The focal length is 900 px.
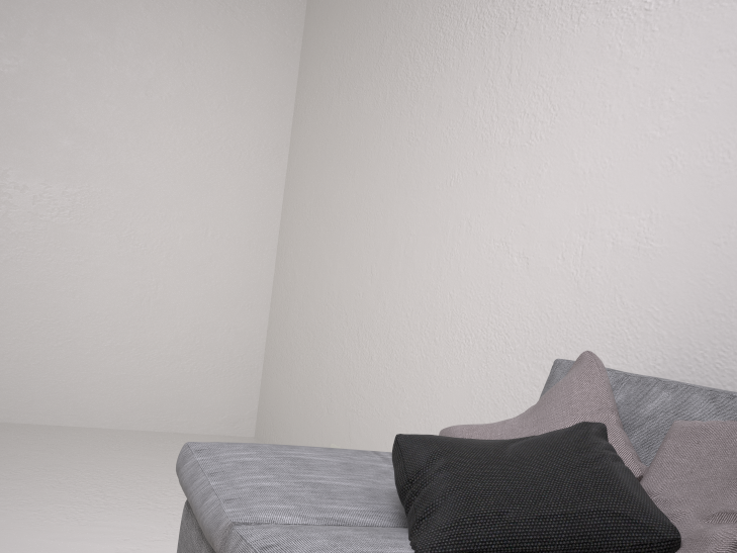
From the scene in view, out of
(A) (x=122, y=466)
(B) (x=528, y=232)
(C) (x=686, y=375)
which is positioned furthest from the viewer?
(A) (x=122, y=466)

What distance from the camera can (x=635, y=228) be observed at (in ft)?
7.89

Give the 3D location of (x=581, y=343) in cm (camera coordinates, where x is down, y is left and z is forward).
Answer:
(19, -60, 255)

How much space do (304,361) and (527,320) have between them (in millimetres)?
2021

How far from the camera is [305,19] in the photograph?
17.6ft

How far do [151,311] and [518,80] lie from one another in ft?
9.07

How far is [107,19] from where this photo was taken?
4.92m

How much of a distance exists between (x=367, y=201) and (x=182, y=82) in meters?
1.61

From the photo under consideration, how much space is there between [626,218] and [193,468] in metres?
1.36

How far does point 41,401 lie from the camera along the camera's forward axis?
15.7ft

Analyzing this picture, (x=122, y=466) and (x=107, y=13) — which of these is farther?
(x=107, y=13)

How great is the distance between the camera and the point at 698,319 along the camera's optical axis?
2154mm

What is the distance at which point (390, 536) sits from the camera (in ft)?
4.67

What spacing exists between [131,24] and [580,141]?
316cm

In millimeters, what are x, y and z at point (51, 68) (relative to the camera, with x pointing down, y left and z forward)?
(-1115, 1702, 4806)

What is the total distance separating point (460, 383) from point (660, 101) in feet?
3.97

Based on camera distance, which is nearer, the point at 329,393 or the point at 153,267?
the point at 329,393

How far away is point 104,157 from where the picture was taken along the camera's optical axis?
4921 mm

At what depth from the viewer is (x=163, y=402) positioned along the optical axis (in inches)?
199

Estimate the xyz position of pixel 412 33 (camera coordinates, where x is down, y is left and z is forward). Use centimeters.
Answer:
(-104, -19, 390)

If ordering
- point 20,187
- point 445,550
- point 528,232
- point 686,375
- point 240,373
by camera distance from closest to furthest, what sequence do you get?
point 445,550, point 686,375, point 528,232, point 20,187, point 240,373

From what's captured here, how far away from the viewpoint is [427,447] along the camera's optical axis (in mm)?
1581
